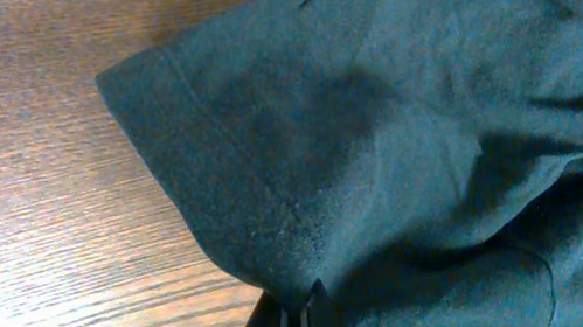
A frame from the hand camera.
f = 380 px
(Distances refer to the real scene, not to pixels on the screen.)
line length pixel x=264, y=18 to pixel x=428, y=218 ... 114 mm
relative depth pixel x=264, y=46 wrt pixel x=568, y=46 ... -22 mm
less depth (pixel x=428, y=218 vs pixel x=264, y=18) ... Pixel x=264, y=18
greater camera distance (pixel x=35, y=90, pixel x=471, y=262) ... Pixel x=471, y=262
